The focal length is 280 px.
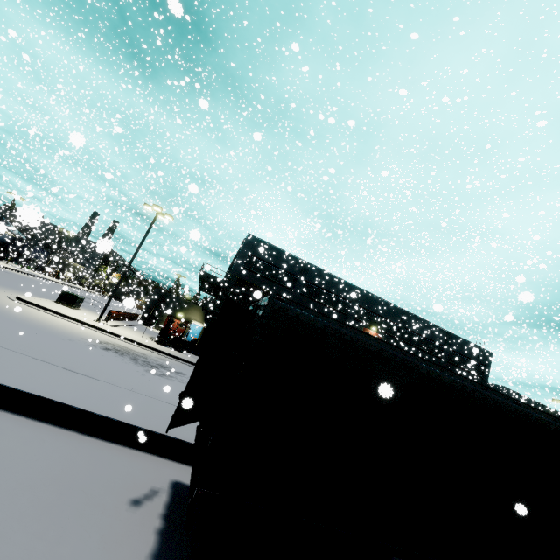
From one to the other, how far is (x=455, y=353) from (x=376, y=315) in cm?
1422

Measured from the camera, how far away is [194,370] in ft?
17.1

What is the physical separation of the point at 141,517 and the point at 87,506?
0.83m

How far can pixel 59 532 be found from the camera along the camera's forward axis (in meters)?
3.68

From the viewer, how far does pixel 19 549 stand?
10.8 ft

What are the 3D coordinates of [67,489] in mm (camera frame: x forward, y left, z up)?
(4488, 3401, -3359)

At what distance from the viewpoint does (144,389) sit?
34.2ft

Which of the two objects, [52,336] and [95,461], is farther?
[52,336]

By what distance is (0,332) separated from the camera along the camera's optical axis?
33.7ft

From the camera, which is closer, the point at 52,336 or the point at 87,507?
the point at 87,507

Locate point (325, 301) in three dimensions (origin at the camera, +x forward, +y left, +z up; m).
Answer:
(36.44, -5.86, -2.79)

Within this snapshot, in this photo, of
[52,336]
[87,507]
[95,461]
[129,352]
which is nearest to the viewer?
[87,507]

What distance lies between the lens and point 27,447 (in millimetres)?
5078

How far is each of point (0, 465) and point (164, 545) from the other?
2.89 meters

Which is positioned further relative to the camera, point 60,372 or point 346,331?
point 60,372

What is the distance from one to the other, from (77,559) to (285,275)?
32412mm

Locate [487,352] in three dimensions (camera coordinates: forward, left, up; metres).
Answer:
(42.56, -31.59, -10.97)

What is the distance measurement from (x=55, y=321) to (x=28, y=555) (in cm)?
1667

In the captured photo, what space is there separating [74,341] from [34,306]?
25.0ft

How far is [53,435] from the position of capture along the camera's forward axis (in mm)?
5766

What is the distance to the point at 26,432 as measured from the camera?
216 inches

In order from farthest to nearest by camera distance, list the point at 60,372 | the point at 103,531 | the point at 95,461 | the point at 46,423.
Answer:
the point at 60,372
the point at 46,423
the point at 95,461
the point at 103,531

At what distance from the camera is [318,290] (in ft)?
120
